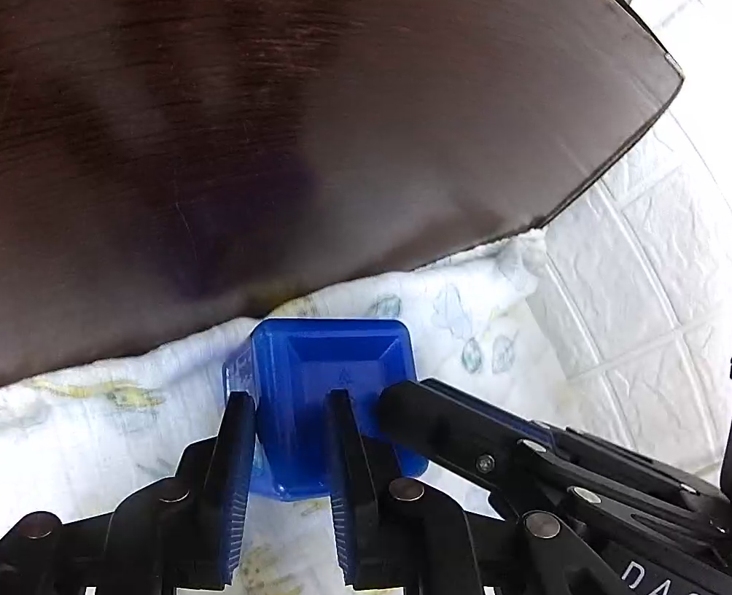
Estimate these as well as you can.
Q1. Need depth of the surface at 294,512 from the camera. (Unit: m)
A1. Approximately 0.166 meters.

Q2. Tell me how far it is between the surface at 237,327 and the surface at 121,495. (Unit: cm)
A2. About 8.1 centimeters.

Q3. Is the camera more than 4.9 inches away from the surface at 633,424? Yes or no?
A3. Yes.

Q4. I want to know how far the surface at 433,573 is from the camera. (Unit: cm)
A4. It's about 5.7 centimeters away.

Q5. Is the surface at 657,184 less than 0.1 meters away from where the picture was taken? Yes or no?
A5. No.

